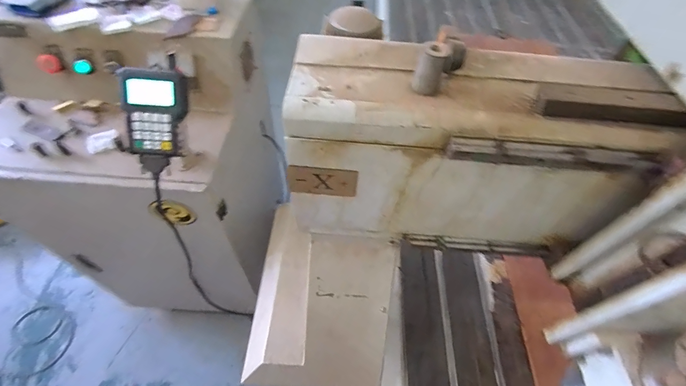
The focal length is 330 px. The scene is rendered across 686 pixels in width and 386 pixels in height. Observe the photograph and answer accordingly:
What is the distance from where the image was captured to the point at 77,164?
0.71 metres

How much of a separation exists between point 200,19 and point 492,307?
0.95 m

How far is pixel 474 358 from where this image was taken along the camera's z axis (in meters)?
0.70

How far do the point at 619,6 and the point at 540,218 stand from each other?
27.7 cm

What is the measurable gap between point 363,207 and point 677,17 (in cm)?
38.7

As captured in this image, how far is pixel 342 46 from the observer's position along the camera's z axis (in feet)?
1.22

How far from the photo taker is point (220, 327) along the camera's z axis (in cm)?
137.9

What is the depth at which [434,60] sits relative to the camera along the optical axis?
1.027 ft

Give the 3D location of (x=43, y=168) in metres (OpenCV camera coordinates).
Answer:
(-0.629, -0.053, 0.704)

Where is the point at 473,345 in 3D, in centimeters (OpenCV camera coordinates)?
(28.6, 33.2, 72.0)

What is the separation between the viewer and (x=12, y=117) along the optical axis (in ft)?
2.56

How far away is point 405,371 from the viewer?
66.5cm

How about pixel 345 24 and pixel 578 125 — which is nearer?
pixel 578 125

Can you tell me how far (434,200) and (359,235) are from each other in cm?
14.1

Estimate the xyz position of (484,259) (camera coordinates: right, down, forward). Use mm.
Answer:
(362, 169, 838)

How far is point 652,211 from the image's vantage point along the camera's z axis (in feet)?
1.11

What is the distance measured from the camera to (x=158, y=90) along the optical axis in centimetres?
56.4

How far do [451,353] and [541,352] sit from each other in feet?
0.64

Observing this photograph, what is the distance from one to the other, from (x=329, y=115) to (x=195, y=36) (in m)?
0.60

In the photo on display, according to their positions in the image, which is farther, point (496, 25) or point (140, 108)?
point (496, 25)

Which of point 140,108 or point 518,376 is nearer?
point 140,108

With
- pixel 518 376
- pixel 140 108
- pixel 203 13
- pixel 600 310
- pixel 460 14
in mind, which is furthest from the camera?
pixel 460 14

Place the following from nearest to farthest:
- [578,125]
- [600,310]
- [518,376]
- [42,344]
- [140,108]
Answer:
[578,125], [600,310], [140,108], [518,376], [42,344]
